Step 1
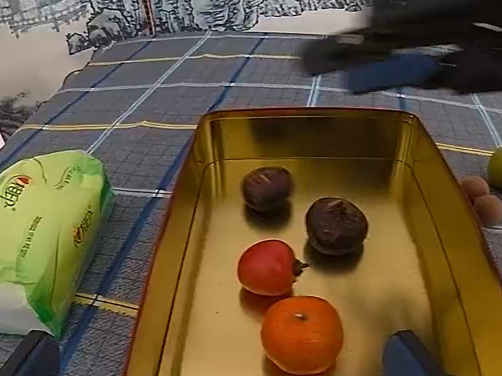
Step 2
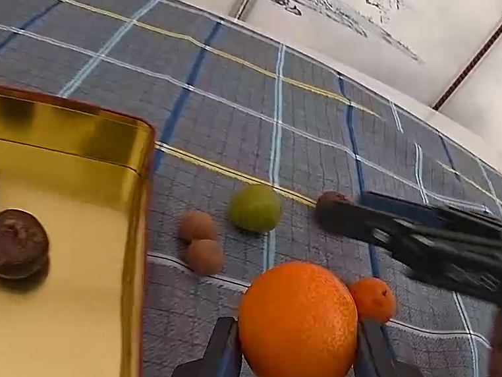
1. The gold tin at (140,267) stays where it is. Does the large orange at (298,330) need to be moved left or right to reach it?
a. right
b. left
b
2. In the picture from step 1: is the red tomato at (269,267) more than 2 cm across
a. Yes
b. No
a
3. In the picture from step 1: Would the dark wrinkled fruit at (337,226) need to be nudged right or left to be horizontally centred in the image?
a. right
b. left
b
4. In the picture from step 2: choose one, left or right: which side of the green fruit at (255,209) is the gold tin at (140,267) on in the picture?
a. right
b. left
b
